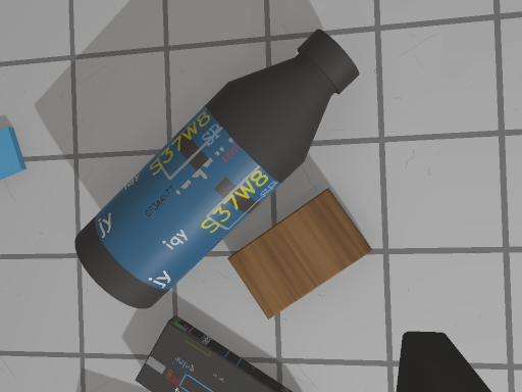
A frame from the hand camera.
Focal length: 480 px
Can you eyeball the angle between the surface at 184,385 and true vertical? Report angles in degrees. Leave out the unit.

90

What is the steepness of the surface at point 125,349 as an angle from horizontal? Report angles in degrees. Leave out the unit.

0

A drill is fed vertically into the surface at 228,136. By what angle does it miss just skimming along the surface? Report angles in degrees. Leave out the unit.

87

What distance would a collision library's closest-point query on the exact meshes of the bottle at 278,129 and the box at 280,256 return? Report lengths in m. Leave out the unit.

0.011

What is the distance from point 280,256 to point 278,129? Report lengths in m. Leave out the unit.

0.072

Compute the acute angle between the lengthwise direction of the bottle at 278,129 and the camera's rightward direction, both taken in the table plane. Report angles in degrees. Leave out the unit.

43

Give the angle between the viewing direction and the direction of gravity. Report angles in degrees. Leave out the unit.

10

